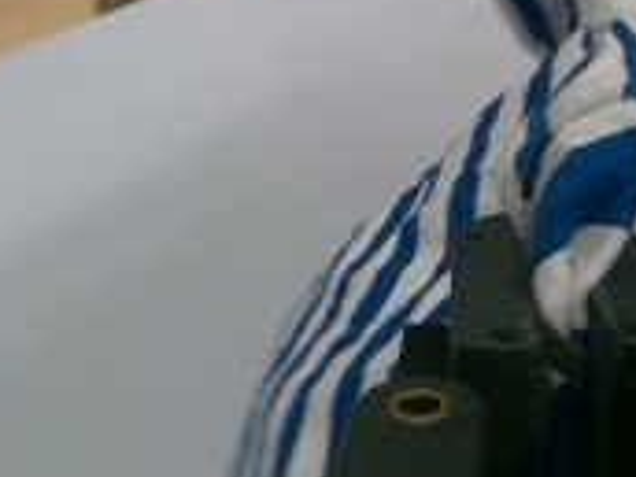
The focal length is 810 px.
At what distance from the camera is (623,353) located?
0.073 meters

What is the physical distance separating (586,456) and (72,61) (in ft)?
1.410

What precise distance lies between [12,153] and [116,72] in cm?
8.0

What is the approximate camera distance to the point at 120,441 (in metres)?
0.317

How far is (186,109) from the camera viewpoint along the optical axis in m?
0.452

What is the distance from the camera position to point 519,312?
0.274 ft

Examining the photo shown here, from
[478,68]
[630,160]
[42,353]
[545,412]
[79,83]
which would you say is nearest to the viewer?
[545,412]

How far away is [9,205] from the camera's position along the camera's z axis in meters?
0.391

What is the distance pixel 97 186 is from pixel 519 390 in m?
0.353

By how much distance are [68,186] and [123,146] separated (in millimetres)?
38

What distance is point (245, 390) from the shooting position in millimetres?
339

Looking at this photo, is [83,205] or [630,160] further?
[83,205]

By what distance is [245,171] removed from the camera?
427 millimetres

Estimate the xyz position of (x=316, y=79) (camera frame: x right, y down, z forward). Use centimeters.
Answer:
(0.1, -9.4, 48.5)

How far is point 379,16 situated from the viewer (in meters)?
0.540

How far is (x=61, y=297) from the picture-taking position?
0.360 m

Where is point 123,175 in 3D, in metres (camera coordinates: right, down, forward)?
(-0.092, -0.030, 0.412)

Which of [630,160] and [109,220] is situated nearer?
[630,160]

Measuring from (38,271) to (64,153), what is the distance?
0.074m

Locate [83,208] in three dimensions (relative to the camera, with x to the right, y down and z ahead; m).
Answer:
(-0.106, -0.013, 0.396)

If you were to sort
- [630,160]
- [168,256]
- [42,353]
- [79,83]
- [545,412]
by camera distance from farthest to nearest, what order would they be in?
[79,83] > [168,256] > [42,353] > [630,160] > [545,412]

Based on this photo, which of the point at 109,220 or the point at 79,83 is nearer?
the point at 109,220
